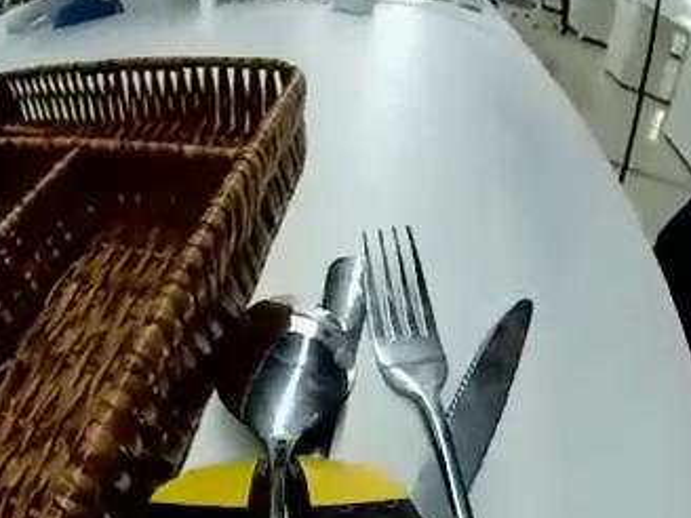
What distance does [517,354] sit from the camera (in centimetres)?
16.5

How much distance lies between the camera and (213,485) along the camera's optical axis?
3.57 inches

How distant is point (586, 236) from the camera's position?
224mm

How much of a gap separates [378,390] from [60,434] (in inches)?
4.40

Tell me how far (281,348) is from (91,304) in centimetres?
8.5

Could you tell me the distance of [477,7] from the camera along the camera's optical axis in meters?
0.613

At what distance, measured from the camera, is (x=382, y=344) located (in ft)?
0.538

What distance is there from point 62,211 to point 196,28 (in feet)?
1.294

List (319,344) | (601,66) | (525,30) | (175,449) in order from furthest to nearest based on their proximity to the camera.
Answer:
(525,30) → (601,66) → (319,344) → (175,449)

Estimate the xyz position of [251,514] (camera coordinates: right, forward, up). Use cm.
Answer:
(-1.8, 8.2, -5.5)

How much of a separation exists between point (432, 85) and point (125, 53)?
32.0 cm

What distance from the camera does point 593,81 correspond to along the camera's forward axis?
2.562 metres

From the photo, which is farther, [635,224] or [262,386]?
[635,224]

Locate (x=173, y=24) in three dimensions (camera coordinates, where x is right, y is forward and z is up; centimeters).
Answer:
(-20.6, 47.6, 30.4)

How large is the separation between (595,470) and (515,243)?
0.387 ft

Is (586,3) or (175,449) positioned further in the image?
(586,3)

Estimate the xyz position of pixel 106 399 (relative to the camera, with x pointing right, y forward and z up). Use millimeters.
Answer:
(-52, 84, -32)

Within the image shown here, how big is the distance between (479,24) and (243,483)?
638 mm

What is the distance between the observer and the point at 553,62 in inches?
106.61

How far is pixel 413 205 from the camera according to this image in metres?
0.228

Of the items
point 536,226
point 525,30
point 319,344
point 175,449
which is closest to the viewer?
point 175,449

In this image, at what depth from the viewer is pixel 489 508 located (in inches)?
4.79

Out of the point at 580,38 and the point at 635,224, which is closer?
the point at 635,224
